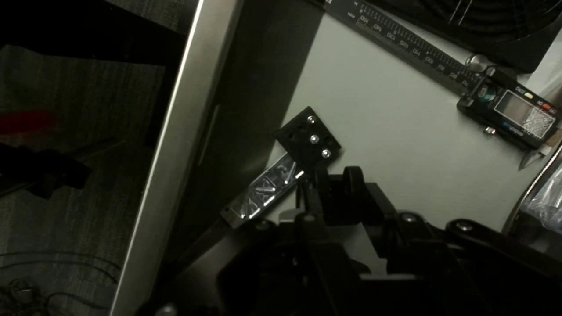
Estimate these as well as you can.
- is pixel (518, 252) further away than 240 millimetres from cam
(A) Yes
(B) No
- B
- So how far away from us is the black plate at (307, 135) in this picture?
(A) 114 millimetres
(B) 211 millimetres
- B
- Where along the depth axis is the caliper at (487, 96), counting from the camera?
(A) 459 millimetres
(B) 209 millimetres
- B
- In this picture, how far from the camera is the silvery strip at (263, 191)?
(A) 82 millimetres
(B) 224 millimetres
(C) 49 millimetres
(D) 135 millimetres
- B
